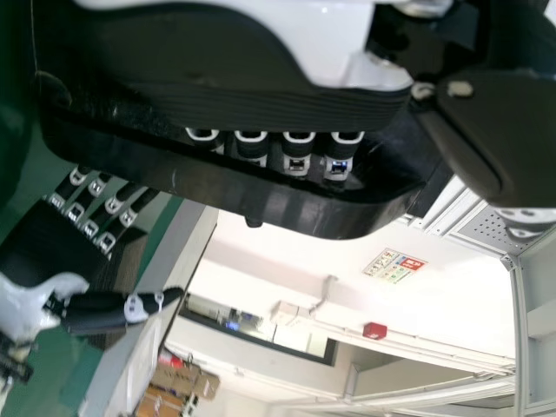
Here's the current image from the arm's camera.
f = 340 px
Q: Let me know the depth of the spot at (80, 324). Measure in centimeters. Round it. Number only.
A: 19
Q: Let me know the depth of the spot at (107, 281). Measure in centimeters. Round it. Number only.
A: 42
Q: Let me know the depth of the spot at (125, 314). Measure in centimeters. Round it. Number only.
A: 20
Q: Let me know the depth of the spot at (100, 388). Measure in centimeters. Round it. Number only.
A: 46
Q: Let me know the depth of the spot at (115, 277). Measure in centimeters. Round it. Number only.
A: 42
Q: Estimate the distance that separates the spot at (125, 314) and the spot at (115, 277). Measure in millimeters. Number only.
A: 252
